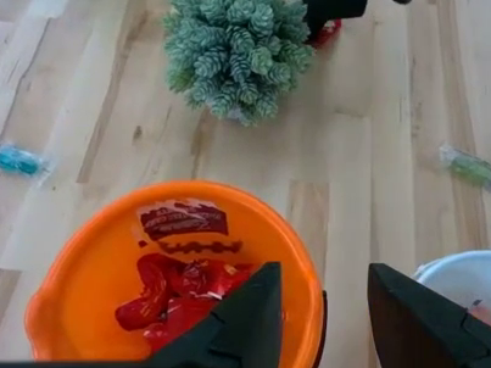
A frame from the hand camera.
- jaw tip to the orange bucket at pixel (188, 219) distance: 0.20 metres.
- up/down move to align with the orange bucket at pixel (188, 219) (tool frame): Down: 0.05 metres.
